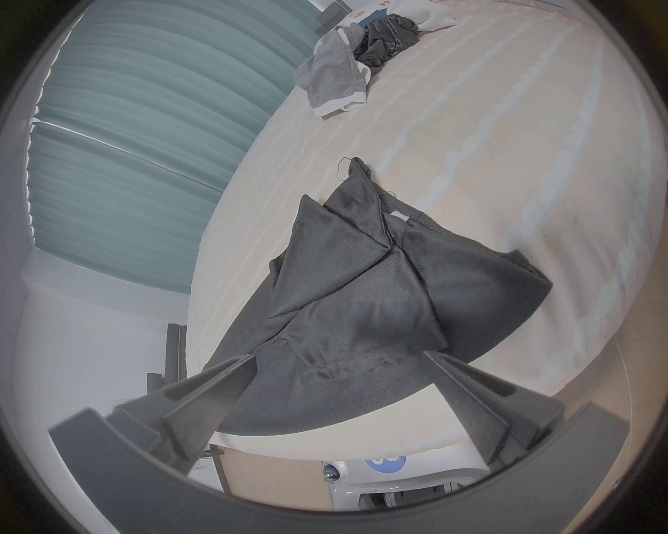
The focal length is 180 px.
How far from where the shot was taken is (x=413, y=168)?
0.495ft

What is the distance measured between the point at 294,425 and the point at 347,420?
84mm

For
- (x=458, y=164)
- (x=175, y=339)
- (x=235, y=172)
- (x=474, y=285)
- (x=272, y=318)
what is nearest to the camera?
(x=474, y=285)

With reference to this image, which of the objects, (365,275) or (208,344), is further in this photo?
(208,344)

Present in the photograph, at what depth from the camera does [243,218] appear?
1.612ft

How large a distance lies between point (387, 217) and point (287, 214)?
0.195 meters

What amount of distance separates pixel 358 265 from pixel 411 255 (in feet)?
0.144

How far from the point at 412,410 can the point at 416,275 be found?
0.319 ft

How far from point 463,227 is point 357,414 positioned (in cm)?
16.8

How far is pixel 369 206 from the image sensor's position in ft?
0.536

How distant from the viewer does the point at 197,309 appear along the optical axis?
2.320ft

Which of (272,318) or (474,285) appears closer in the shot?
(474,285)

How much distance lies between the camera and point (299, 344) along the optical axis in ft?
0.596

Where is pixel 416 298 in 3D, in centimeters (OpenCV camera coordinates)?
(5.4, 2.0, 11.1)

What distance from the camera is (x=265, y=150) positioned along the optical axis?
1.944 feet

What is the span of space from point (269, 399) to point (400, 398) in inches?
7.16

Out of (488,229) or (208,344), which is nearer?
(488,229)

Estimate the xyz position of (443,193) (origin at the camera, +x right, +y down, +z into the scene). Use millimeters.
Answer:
(89, -60, 126)

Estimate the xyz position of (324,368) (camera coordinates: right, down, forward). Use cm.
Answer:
(-0.8, 9.0, 14.9)

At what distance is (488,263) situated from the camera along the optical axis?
85 mm

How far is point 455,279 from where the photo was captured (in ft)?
0.320

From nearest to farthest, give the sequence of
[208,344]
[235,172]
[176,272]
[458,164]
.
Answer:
[458,164], [208,344], [235,172], [176,272]

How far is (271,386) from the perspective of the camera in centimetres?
20.2
